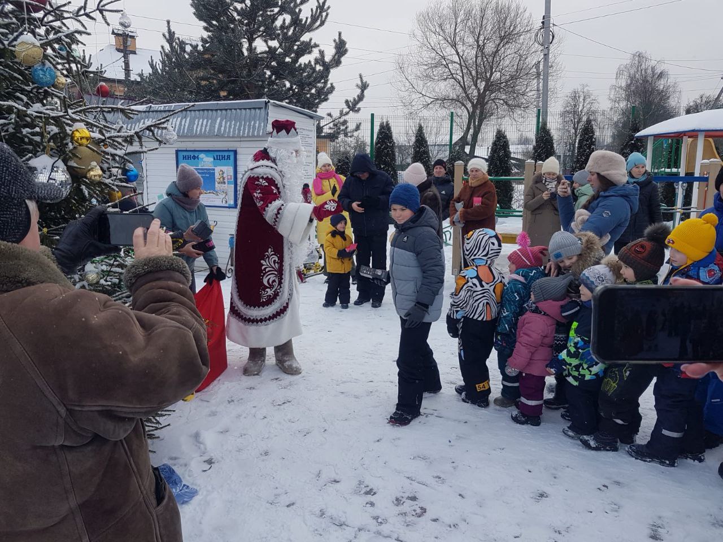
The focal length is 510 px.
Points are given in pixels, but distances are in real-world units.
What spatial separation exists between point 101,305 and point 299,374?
3.45 m

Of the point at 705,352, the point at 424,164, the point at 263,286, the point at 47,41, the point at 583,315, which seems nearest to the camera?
the point at 705,352

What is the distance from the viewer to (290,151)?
4348 mm

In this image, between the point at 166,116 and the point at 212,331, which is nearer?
the point at 166,116

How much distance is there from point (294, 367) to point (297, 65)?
38.2 feet

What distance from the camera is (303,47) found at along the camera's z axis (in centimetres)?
1398

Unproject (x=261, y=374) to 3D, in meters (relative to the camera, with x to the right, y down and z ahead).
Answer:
(-0.90, 0.92, 4.55)

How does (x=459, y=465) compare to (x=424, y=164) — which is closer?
(x=459, y=465)

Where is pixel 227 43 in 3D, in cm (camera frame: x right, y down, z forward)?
(-349, -595, 1326)

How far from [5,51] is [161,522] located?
2506mm

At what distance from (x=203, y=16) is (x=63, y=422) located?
1440 centimetres

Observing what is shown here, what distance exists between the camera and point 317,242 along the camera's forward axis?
972cm

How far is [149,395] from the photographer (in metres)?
1.18

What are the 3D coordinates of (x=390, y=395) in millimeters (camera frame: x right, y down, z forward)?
(232, 1013, 4129)

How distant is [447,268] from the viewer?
9.25 meters

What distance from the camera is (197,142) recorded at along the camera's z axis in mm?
8914

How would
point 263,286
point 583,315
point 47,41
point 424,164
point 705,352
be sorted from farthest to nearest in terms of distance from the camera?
point 424,164
point 263,286
point 583,315
point 47,41
point 705,352

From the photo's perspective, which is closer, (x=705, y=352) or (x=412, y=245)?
(x=705, y=352)

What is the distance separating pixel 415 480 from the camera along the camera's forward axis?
3.01 m

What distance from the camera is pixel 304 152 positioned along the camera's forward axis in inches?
177

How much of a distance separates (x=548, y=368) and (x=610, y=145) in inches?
738

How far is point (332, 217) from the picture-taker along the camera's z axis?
6500mm

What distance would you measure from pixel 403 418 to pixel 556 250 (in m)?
1.62
